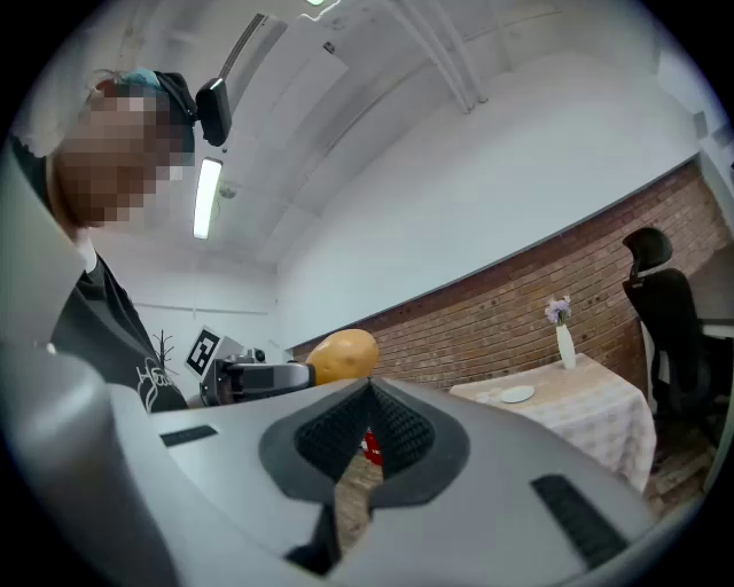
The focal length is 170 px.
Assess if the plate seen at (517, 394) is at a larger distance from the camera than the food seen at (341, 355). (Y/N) Y.
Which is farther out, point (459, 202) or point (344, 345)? Point (459, 202).
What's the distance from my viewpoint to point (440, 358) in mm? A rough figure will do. 1242 millimeters.
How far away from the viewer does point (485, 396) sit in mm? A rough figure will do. 684 millimeters.
